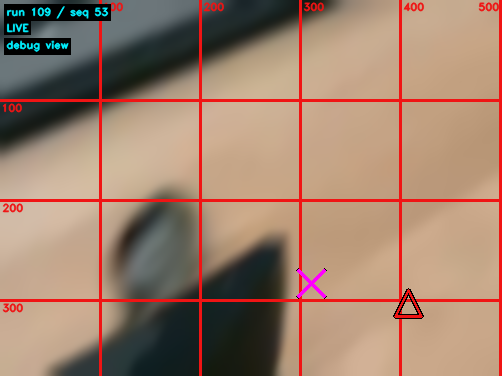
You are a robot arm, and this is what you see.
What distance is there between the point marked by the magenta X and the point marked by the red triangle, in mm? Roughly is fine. roughly 47 mm
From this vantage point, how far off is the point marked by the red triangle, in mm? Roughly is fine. 268 mm or so.
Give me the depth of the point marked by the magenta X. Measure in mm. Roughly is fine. Approximately 280 mm.
